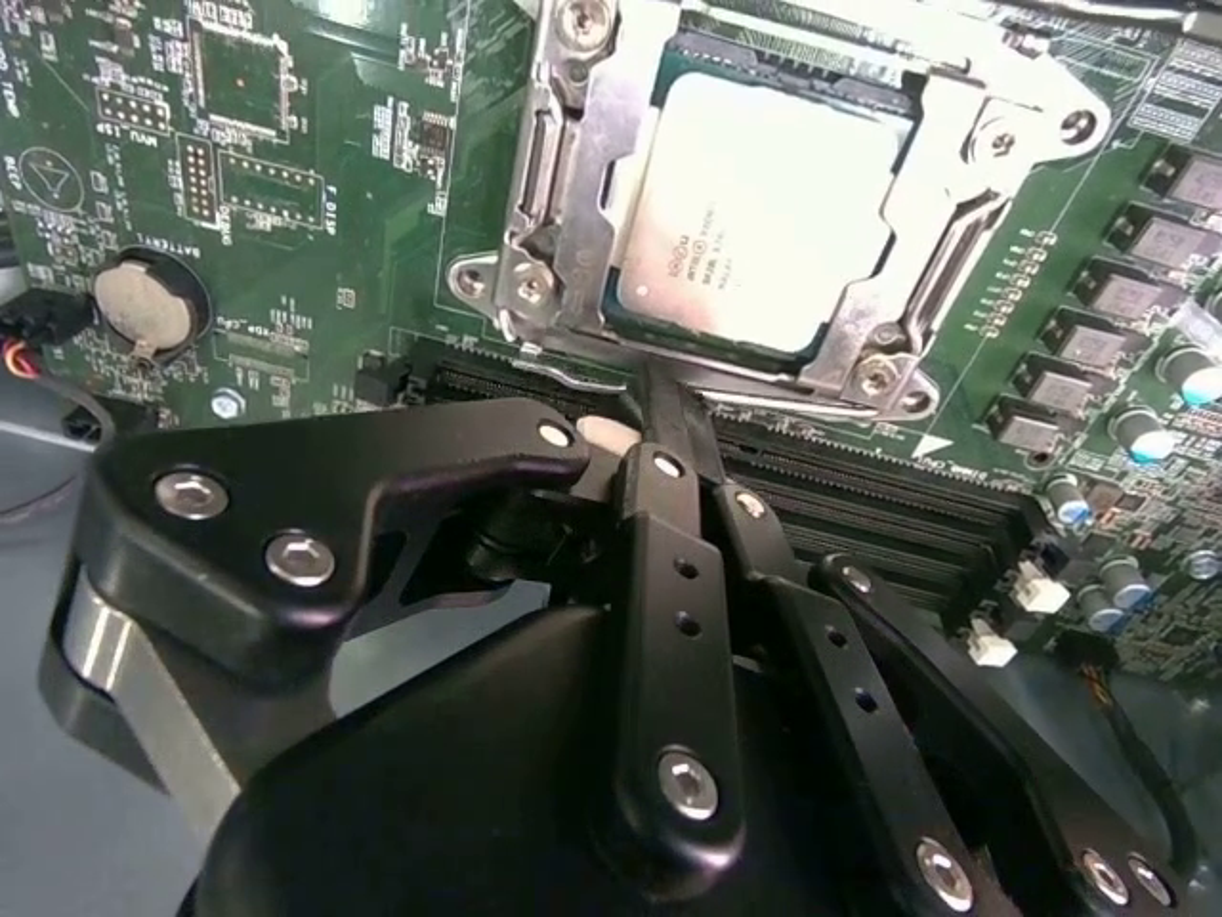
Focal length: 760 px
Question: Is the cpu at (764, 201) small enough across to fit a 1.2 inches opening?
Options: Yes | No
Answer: No

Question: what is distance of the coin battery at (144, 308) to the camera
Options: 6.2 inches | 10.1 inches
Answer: 6.2 inches

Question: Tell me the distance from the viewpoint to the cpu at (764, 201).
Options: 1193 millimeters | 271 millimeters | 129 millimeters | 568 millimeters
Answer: 129 millimeters

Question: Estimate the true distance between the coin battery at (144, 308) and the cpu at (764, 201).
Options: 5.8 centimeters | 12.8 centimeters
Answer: 12.8 centimeters

